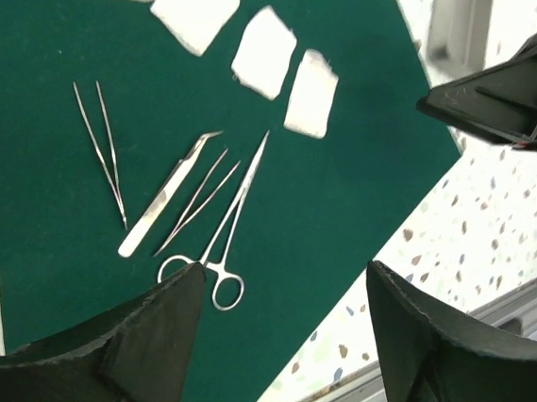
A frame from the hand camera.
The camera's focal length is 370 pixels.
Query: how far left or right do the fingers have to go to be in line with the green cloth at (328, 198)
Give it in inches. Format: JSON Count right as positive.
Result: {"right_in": 1.3}
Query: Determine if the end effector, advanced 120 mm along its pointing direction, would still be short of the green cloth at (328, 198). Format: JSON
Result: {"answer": true}
